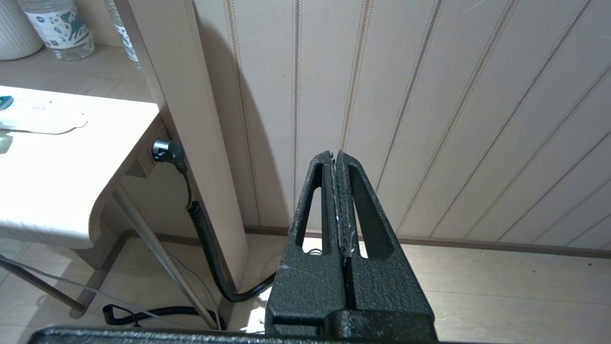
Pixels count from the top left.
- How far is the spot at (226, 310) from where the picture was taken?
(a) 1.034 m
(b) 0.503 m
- a
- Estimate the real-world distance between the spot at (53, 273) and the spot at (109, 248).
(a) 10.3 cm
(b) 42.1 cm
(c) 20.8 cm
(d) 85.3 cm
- c
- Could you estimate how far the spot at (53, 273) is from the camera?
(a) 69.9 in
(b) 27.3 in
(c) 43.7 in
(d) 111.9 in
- c
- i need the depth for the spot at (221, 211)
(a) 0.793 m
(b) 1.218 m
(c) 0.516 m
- a
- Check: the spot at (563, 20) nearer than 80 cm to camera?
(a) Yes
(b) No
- a
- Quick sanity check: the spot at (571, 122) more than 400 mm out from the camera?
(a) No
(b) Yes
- b
